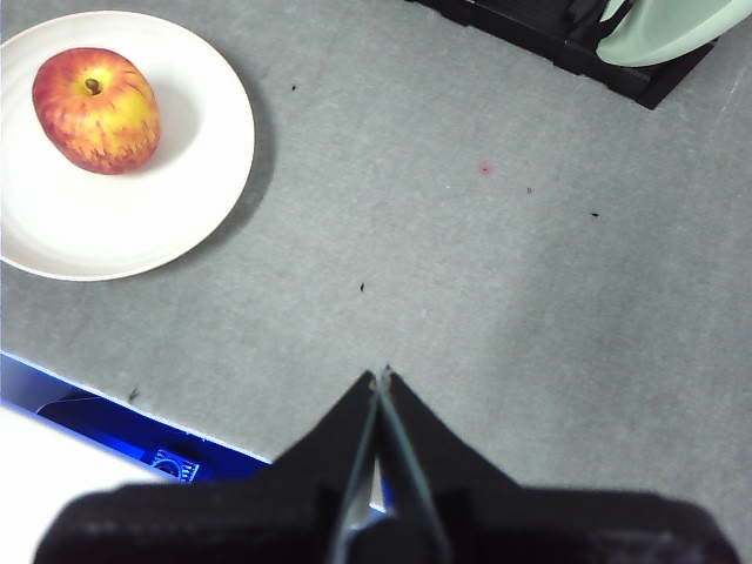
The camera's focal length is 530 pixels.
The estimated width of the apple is 3 in.
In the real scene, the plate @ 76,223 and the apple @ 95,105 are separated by 3 in, point to point.
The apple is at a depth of 12 in.
